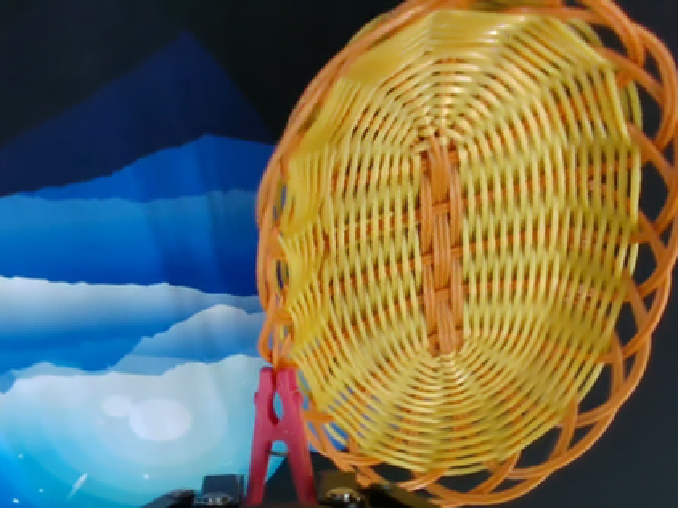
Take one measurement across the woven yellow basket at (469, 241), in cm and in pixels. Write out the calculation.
Physical size ≈ 14.5 cm
Opposite edges: (257, 246), (675, 260)
Size in pixels = sqrt((675 - 257)^2 + (260 - 246)^2) = 418 px
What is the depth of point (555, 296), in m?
0.295
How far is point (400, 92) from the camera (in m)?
0.242
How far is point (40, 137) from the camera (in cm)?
25.7
